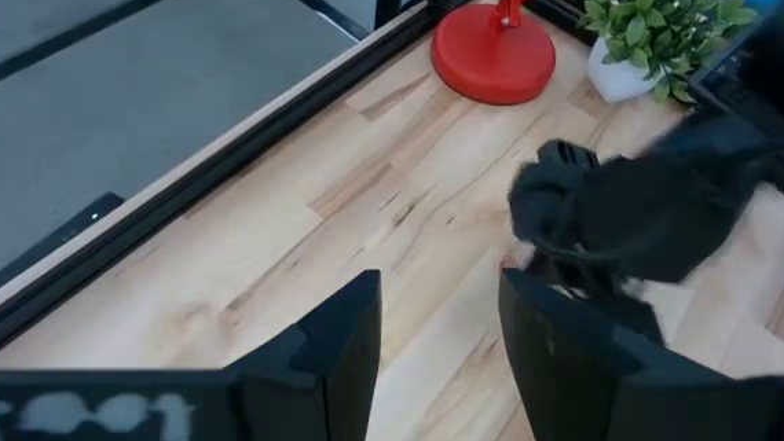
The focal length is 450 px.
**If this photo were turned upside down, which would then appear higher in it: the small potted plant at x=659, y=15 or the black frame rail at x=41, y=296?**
the black frame rail

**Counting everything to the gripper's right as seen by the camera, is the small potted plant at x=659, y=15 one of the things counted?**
yes

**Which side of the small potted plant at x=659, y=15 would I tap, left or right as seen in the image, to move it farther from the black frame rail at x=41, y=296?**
left

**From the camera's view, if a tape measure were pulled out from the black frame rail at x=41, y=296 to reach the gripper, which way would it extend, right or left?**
right

